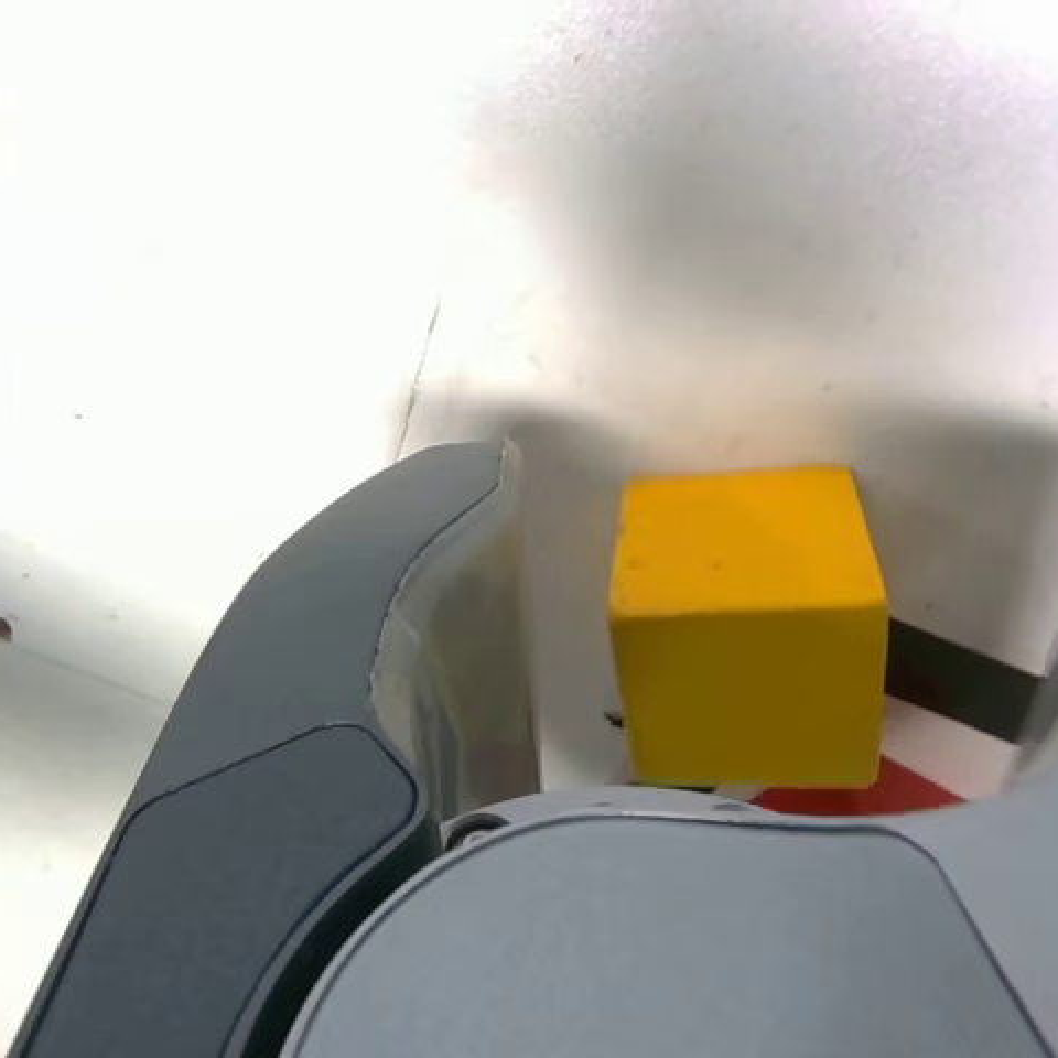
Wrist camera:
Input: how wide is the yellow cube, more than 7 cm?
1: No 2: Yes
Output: 1
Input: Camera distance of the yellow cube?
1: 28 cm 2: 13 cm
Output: 2
